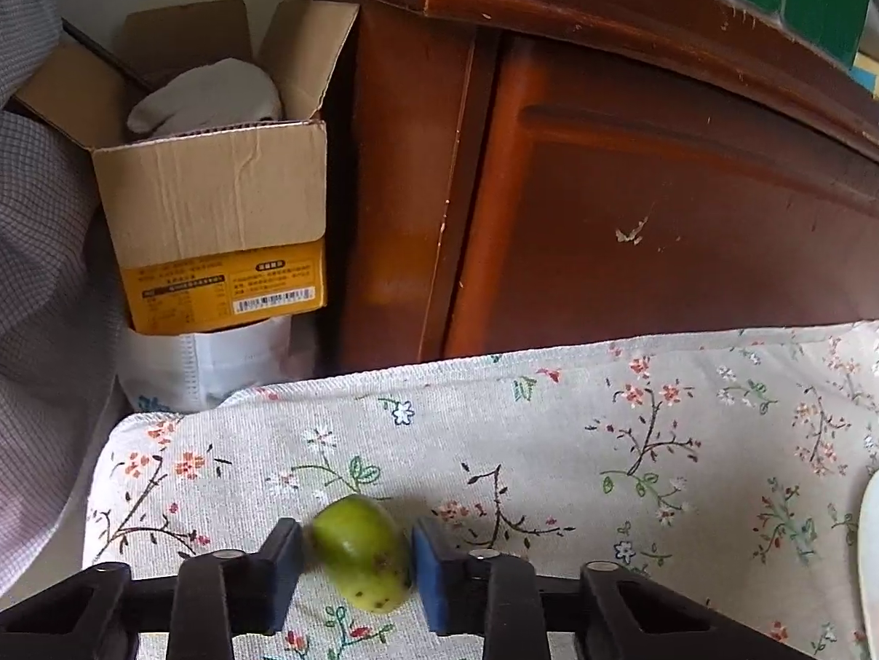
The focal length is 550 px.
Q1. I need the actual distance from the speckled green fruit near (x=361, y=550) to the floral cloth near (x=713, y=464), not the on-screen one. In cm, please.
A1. 16.2 cm

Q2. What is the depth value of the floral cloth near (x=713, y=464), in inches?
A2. 7.8 in

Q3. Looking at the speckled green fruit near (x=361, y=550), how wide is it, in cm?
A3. 2.3 cm

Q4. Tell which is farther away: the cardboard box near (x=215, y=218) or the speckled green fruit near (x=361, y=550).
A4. The cardboard box

